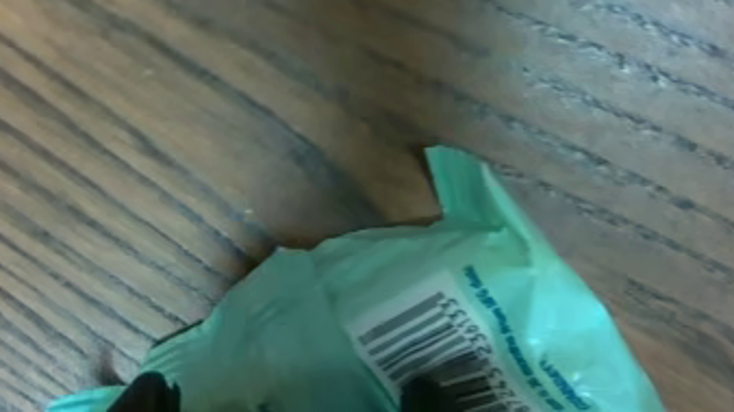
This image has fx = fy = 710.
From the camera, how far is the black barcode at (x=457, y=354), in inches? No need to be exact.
4 inches

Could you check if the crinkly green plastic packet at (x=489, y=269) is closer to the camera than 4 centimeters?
no

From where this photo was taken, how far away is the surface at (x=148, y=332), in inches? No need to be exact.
4 inches

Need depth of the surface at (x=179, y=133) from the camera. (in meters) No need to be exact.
0.10 meters

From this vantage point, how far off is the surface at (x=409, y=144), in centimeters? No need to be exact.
10 centimeters

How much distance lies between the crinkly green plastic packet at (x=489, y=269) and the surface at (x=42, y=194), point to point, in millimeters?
69 millimeters

